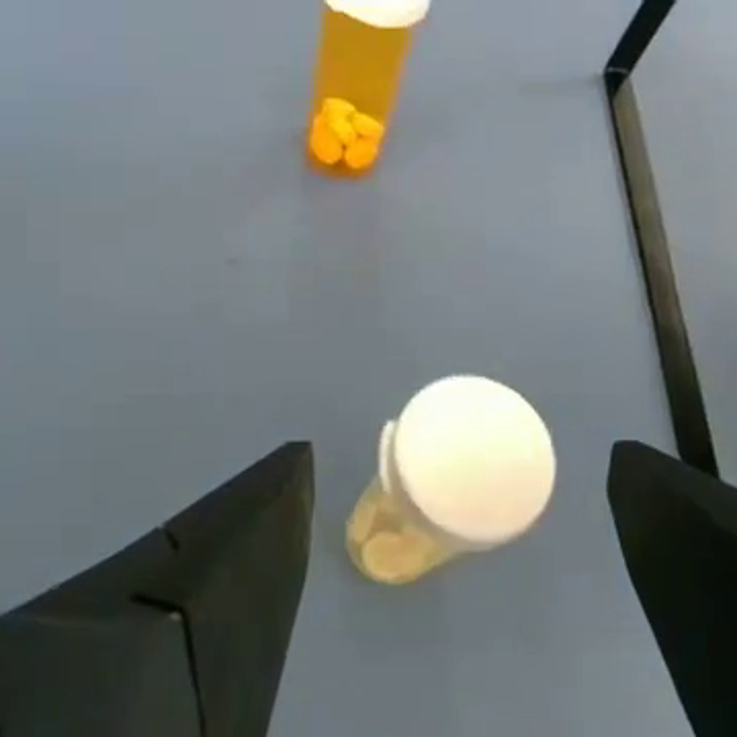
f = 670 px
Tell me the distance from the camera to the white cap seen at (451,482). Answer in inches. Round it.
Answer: 4 inches
